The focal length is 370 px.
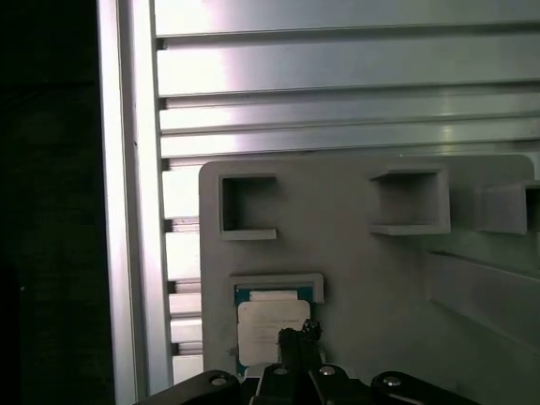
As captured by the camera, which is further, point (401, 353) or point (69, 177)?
point (69, 177)

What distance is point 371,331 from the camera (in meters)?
0.235

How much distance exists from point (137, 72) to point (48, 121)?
101.5cm

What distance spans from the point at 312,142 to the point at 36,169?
1096mm

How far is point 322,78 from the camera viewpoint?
0.798 ft

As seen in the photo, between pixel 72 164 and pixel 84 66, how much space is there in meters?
0.288

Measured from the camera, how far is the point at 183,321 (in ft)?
0.789

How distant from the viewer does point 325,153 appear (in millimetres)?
244

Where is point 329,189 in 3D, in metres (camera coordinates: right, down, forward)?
(0.038, -0.008, 0.237)

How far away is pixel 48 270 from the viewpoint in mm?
1072

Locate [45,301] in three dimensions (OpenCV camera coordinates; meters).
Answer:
(-0.647, 0.285, 1.069)

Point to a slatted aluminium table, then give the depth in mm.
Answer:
(350, 64), 243 mm

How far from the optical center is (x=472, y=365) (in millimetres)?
236

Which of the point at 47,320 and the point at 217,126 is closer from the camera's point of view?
the point at 217,126

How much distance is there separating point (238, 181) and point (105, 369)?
1.080 meters

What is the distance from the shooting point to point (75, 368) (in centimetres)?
106.7

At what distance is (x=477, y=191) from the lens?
0.236 meters
